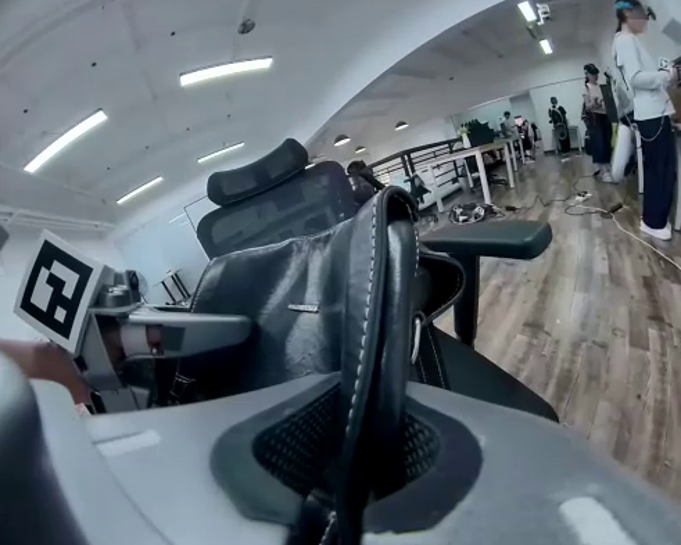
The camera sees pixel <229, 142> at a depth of 4.55 m.
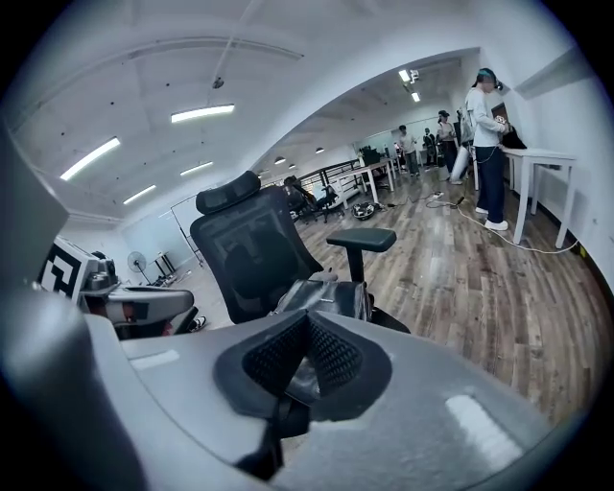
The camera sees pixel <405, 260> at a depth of 1.09 m.
